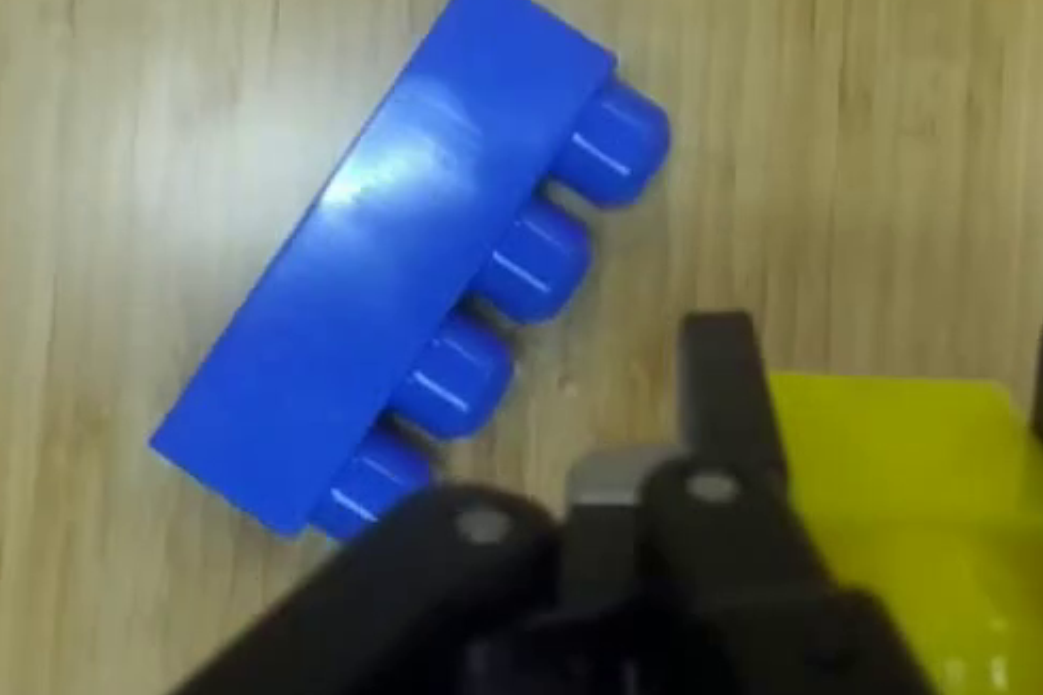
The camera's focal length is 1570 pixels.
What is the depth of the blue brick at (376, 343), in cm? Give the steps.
Real size ≈ 12.5 cm
Edge pixels: (257, 519), (585, 39)
Size in the image = √((585 − 257)² + (519 − 39)²) = 581 px
Depth = focal length × real size / size in the image = 1570 × 12.5 / 581 = 33.8 cm
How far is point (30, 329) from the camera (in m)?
0.364
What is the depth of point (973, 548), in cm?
14.5
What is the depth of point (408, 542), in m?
0.117
